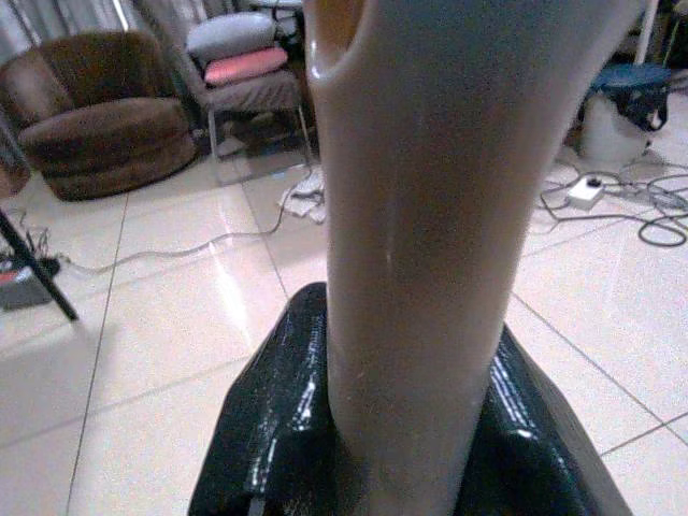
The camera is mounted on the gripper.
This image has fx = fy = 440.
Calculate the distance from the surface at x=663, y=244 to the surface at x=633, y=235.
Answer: 71 mm.
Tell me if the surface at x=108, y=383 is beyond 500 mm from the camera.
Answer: Yes.
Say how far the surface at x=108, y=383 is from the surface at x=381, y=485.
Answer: 1159 mm.
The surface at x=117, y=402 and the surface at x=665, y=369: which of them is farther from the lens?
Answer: The surface at x=117, y=402.
